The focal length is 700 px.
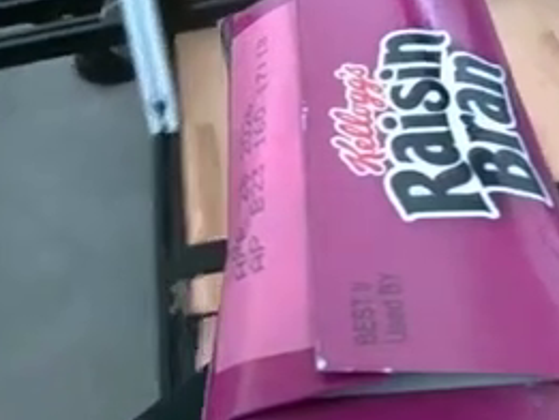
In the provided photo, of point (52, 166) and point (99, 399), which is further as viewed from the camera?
point (52, 166)

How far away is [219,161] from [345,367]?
0.41 m

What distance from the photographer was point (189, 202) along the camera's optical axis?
0.45m

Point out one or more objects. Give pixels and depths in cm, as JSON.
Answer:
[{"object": "magenta box", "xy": [403, 223], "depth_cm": 7.3}]

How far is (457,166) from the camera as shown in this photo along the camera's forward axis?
3.04 inches

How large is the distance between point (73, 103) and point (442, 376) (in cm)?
197.9

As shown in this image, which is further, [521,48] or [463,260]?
[521,48]

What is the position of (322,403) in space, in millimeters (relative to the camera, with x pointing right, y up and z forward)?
(4, -19, 66)

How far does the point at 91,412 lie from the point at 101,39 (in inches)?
37.59

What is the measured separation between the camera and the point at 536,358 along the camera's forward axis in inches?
2.53

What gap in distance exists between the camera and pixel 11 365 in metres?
1.43

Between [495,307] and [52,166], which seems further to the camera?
[52,166]

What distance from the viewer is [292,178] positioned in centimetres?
8.0

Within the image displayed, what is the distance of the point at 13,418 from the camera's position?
4.431 feet

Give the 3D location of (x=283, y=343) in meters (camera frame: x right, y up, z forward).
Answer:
(0.001, -0.013, 0.069)

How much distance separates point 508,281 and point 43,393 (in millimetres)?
1441

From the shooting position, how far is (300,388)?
65 mm

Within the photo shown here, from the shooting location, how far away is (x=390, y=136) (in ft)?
0.26
